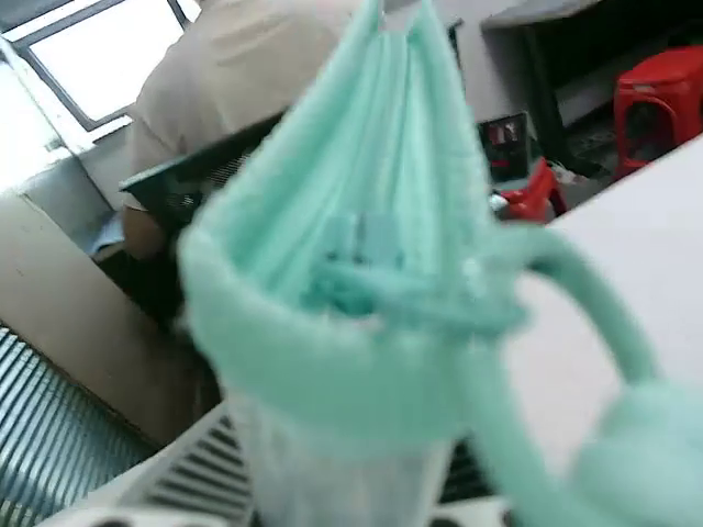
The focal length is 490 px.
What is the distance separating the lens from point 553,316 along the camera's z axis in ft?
1.373

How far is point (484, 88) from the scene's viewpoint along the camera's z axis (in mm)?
2603

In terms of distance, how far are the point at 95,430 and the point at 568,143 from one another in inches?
99.86

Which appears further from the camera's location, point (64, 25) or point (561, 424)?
point (64, 25)

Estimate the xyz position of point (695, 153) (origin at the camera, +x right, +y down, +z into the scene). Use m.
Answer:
(0.367, -0.119, 0.530)

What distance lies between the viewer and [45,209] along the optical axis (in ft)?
4.431

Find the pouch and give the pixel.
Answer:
(363, 286)

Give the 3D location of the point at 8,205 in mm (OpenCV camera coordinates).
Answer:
(-777, -132, 1122)

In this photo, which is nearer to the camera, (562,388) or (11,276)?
(562,388)

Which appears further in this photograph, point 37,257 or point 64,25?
point 64,25

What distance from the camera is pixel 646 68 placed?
6.443 feet

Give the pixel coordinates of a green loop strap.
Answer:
(582, 298)

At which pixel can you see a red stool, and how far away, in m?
(659, 92), 1.845 m

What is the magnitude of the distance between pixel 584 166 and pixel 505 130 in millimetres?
1110

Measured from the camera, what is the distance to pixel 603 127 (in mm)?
2600

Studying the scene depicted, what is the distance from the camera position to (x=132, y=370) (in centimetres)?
118.9

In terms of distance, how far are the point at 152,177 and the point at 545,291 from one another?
476 millimetres

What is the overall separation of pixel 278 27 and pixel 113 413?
2.727 feet

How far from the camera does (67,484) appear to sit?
88.2cm

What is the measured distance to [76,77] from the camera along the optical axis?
1.853 m
